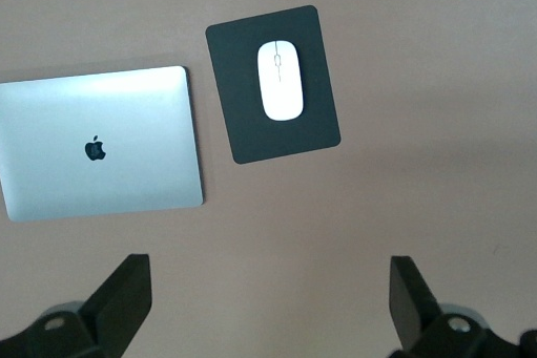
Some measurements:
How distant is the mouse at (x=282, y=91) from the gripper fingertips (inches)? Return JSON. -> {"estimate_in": 16.9}
